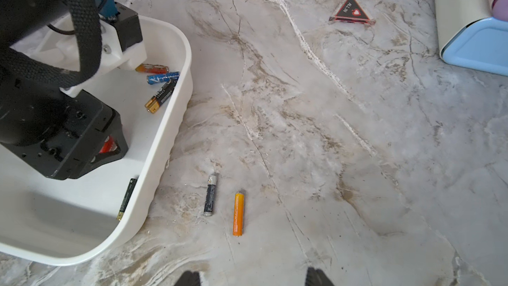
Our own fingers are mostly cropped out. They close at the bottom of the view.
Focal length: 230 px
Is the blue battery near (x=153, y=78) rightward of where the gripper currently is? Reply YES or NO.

NO

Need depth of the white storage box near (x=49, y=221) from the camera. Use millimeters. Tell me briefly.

Its depth is about 254mm.

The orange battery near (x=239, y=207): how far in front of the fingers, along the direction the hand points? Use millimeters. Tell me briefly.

142mm along the approach axis.

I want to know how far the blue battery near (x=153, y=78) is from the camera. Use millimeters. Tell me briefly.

I'd estimate 308mm.

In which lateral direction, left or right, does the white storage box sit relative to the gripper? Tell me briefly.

Left, judging by the image.

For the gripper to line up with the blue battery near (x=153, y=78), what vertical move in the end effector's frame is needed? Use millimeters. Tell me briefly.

The blue battery near (x=153, y=78) is 28mm up.

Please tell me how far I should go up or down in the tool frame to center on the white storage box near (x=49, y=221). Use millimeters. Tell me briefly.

Shift 92mm down.

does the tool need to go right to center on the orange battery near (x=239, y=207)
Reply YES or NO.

NO

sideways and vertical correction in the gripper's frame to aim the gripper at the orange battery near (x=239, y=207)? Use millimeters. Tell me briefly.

You'd move 18mm left and 81mm down.

